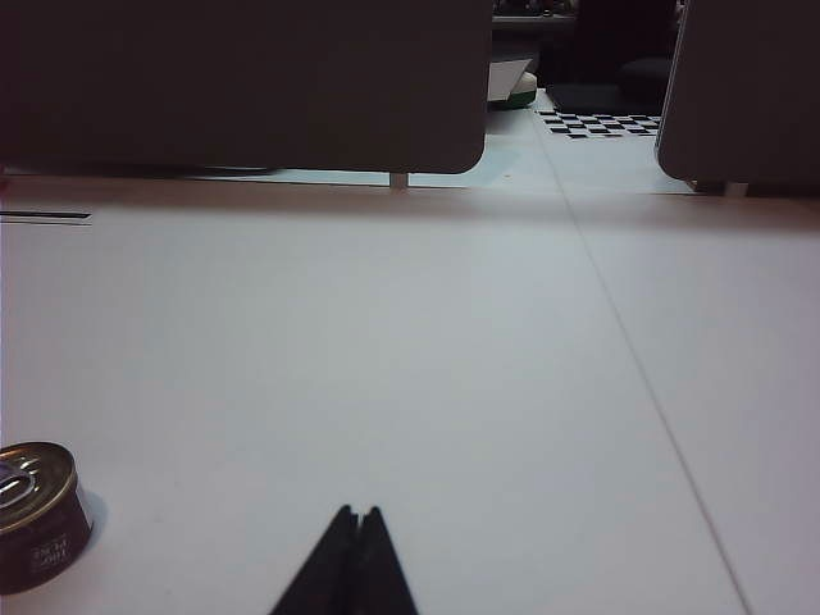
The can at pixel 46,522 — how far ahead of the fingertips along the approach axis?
Approx. 94 millimetres.
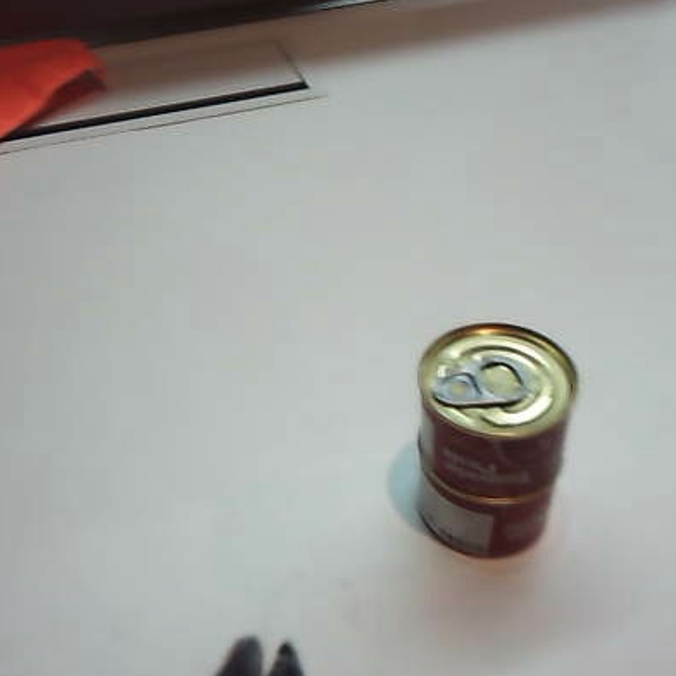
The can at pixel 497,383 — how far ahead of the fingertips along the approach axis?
Approx. 163 millimetres.
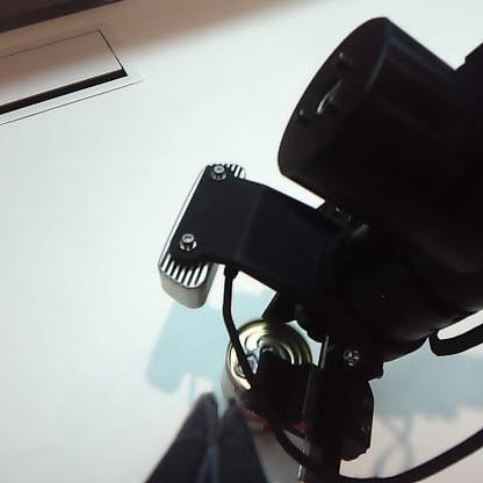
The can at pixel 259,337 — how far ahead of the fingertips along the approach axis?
Approx. 187 millimetres.
